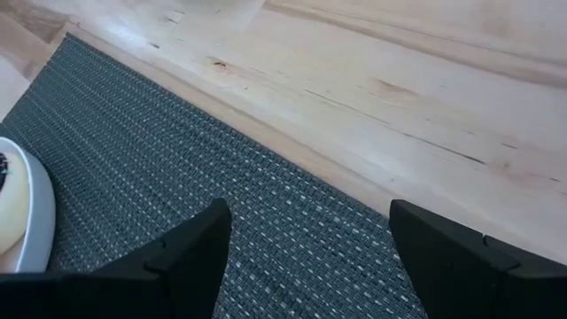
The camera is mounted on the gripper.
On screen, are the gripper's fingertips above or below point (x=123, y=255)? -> above
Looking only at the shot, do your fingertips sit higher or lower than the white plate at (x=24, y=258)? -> higher
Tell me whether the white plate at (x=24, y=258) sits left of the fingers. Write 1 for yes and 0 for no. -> 1
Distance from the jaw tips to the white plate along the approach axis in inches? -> approximately 1.9 in
